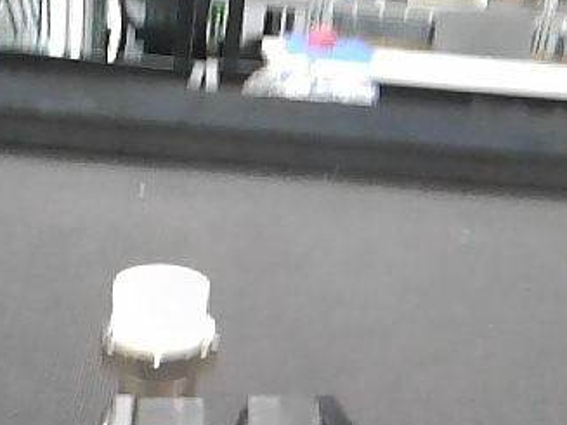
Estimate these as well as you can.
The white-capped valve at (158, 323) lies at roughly 13.5 in from the camera.
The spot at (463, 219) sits 33.3 in from the camera.
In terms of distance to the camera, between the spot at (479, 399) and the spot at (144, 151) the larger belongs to the spot at (144, 151).
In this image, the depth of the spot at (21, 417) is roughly 16.8 in.
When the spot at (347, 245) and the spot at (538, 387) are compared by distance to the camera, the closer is the spot at (538, 387).
